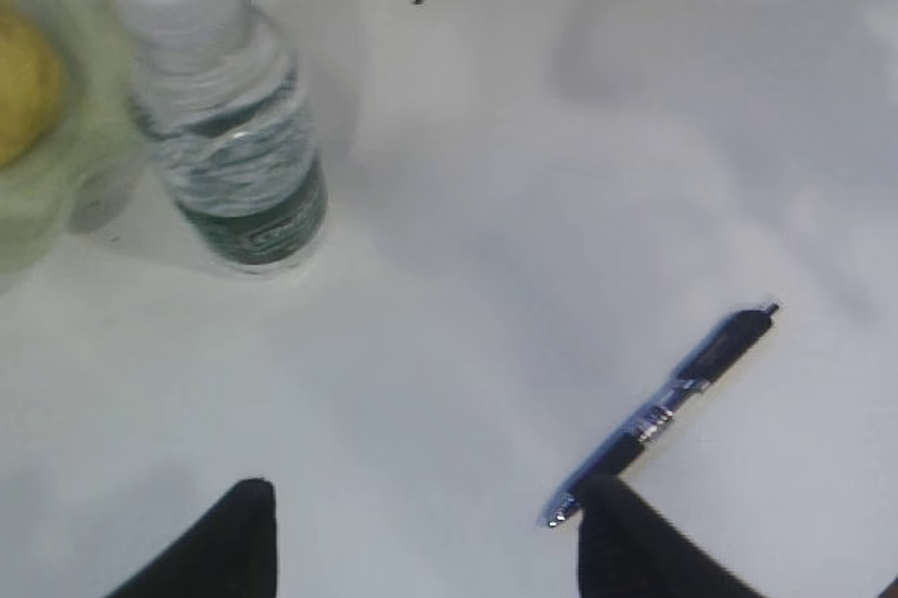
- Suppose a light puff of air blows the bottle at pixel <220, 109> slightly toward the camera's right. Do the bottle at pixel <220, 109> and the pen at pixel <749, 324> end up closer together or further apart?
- Closer together
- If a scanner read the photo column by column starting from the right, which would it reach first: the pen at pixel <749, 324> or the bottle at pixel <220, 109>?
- The pen
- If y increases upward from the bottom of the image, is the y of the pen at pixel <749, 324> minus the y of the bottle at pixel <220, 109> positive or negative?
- Negative
